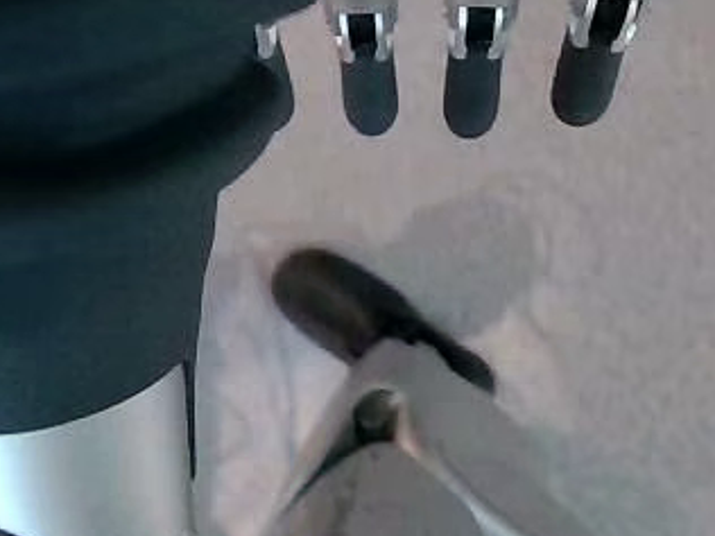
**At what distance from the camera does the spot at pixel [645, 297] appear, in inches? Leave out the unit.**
21.7

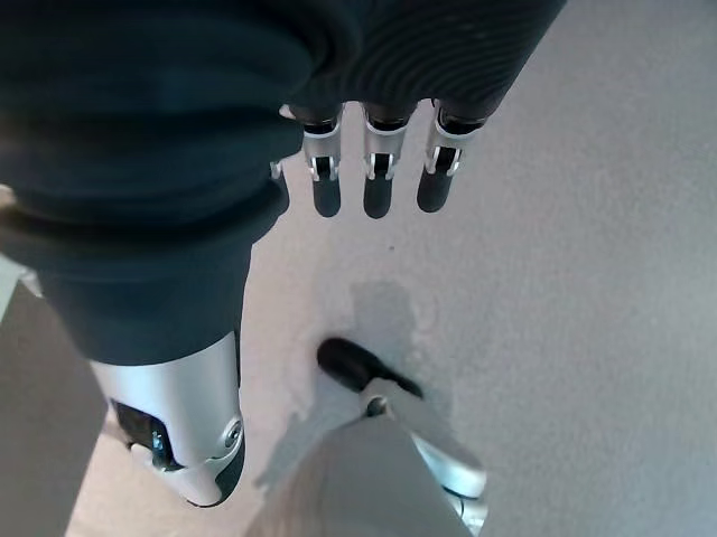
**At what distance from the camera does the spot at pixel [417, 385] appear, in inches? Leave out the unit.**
24.2

